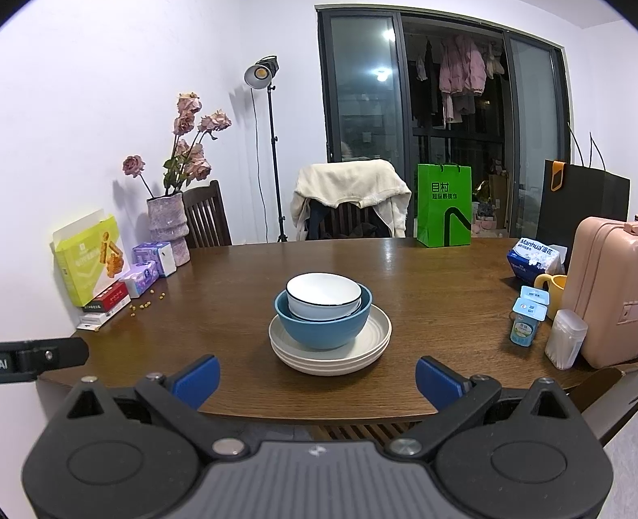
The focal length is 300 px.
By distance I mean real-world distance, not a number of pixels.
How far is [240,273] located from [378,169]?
3.851 ft

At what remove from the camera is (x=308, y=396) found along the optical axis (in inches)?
15.52

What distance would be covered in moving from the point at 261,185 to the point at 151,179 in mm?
1169

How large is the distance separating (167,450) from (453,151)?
4.502m

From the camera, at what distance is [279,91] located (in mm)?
2022

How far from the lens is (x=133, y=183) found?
877 millimetres

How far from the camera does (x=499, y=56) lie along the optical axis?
236.7 cm

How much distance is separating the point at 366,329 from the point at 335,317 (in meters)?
0.109

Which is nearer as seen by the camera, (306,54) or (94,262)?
(94,262)

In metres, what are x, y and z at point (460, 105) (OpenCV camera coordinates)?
(1.664, -1.862, 2.974)

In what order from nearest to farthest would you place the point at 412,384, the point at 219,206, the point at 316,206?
the point at 412,384
the point at 219,206
the point at 316,206

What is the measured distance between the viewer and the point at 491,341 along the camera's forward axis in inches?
18.39

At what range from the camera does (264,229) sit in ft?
7.333

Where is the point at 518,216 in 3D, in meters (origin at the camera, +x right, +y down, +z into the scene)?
(1.874, -0.449, 2.381)

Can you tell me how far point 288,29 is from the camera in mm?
1864

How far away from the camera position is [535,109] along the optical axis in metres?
1.993

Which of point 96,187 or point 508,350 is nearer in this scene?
point 508,350

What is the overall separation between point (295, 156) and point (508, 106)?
3.340 m

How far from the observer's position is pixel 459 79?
102.12 inches

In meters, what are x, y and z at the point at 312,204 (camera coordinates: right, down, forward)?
(-0.036, -0.323, 1.743)

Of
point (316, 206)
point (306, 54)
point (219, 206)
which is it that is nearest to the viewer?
point (219, 206)

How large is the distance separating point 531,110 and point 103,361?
10.606 feet

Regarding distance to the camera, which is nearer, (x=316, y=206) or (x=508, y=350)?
(x=508, y=350)
